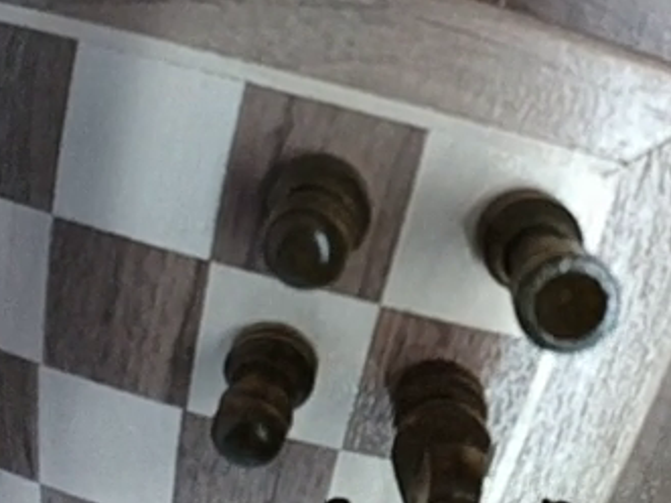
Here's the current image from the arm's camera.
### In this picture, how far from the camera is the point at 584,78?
It's roughly 10.0 centimeters from the lens.

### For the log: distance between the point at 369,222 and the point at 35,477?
It comes to 9.4 centimeters.

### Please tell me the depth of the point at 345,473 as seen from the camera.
About 12.6 centimeters.

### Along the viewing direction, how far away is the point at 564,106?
10.1 centimeters from the camera.

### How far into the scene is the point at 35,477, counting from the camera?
Roughly 13.5 centimeters from the viewpoint.

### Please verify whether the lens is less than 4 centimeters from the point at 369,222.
no

